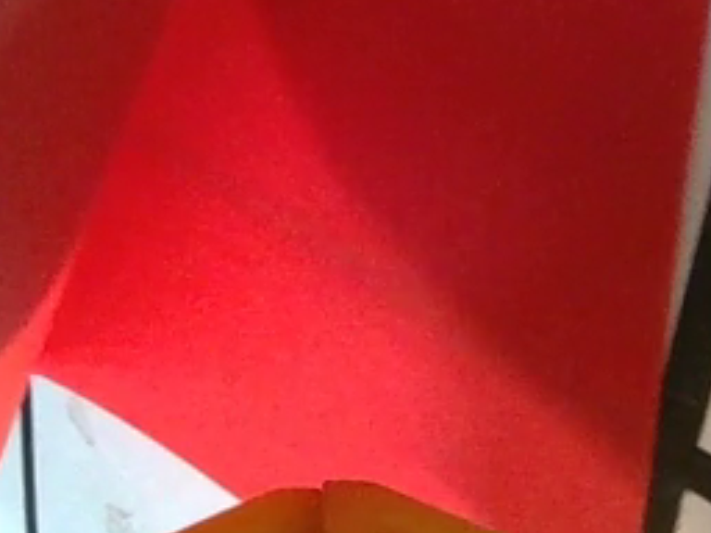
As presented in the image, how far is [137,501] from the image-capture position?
15.4 centimetres

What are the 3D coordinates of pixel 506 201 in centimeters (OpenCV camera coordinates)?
(1.2, -0.5, 8.9)

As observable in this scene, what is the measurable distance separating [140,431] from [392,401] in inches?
2.06

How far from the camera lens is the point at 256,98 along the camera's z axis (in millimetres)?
108

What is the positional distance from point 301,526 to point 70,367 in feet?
0.262

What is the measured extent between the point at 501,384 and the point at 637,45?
33 mm

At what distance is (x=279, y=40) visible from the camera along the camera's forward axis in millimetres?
103

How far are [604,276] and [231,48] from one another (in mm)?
46

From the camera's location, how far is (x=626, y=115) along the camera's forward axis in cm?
7.8

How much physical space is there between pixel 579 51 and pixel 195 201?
5.4 centimetres

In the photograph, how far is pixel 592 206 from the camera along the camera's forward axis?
8.3cm

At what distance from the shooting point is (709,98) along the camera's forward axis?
0.073 metres

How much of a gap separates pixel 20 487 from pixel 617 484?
0.406ft

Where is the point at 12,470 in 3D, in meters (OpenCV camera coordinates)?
(-0.057, 0.034, 0.185)

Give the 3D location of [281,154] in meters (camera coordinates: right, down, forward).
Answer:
(-0.007, -0.011, 0.108)

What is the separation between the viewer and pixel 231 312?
0.400 feet

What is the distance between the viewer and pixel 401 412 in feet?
0.348

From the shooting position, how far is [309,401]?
0.116 m
